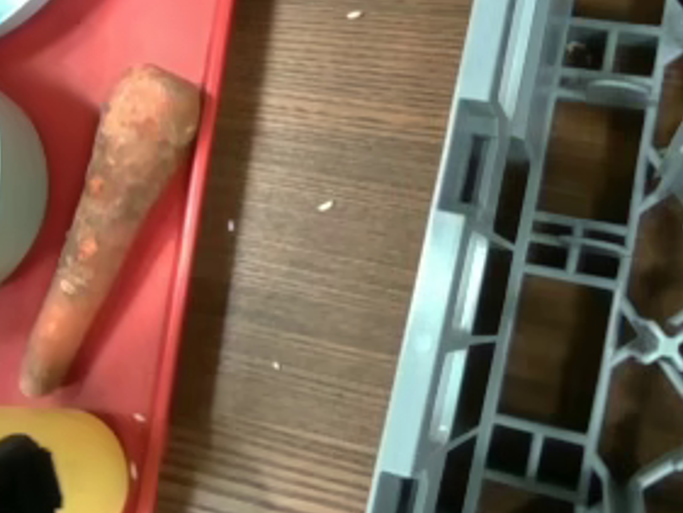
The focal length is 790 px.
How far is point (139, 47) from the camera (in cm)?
34.8
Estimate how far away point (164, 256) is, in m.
0.33
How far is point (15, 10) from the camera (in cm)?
34.8
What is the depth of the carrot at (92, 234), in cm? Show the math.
Real size ≈ 14.1 cm
Edge pixels: (19, 382), (172, 76)
Apparent size = √((172 - 19)² + (382 - 76)²) = 342 px
Distance from the camera = focal length × real size / apparent size = 790 × 14.1 / 342 = 32.6 cm
